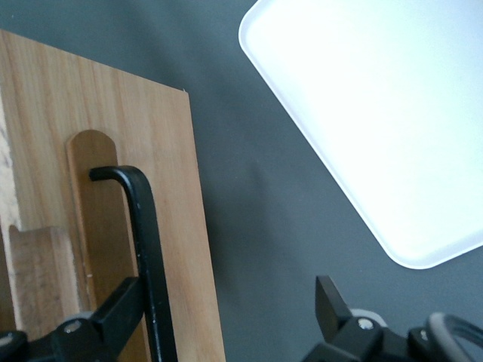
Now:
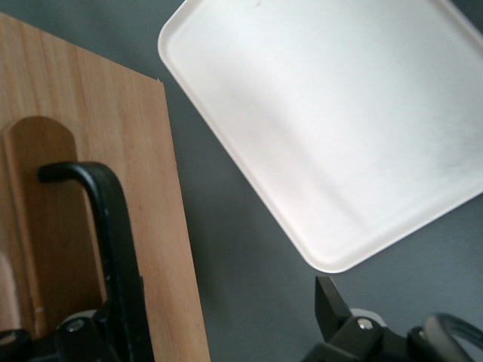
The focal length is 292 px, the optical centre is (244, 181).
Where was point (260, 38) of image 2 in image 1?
[349, 24]
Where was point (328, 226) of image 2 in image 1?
[416, 220]
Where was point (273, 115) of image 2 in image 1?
[359, 103]
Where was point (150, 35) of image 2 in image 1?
[229, 24]
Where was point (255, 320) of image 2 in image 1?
hidden
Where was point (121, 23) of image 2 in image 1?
[199, 12]
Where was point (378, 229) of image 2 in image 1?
[474, 225]
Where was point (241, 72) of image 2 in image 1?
[325, 60]
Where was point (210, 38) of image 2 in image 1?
[293, 25]
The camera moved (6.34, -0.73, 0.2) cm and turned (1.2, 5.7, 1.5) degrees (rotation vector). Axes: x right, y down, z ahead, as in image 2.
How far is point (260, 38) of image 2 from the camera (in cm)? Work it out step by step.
Match in image 1: (349, 24)
Lens distortion: small
With the camera's turn undone = (349, 24) rotated by (-1.2, -5.7, -1.5) degrees = (312, 34)
Disparity in x = 312 − 260 = 52 px
Pixels from centre = 312 − 244 = 68 px
Depth = (focal length × move right − pixels from centre × move ahead) / disparity = (292 × 6.34 − 68 × 0.2) / 52 = (1851.28 − 13.6) / 52 = 1837.68 / 52 = 35.3 cm
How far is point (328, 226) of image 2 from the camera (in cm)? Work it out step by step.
Match in image 1: (416, 220)
Lens distortion: small
With the camera's turn undone = (416, 220) rotated by (-1.2, -5.7, -1.5) degrees = (380, 220)
Disparity in x = 380 − 328 = 52 px
Pixels from centre = 380 − 244 = 136 px
Depth = (focal length × move right − pixels from centre × move ahead) / disparity = (292 × 6.34 − 136 × 0.2) / 52 = (1851.28 − 27.2) / 52 = 1824.08 / 52 = 35.1 cm
